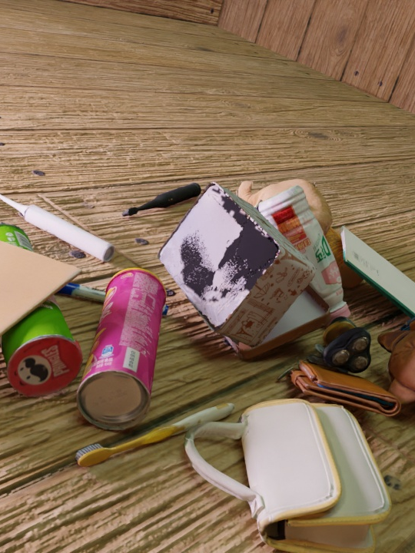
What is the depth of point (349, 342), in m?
0.86
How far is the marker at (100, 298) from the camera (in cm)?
86.7
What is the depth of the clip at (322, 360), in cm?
89.8
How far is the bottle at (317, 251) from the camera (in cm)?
97.8
